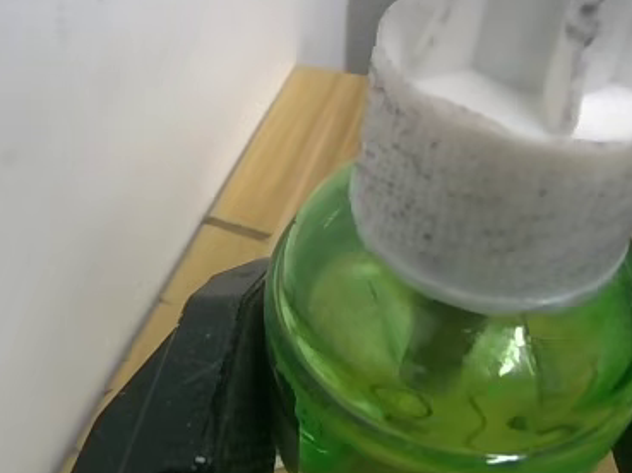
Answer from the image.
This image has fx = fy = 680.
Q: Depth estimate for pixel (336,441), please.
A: 0.068 m
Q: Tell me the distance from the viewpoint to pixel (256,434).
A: 0.072 m
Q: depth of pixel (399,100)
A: 0.053 m
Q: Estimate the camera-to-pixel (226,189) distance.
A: 0.484 m
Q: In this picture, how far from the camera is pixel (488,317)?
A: 0.059 m
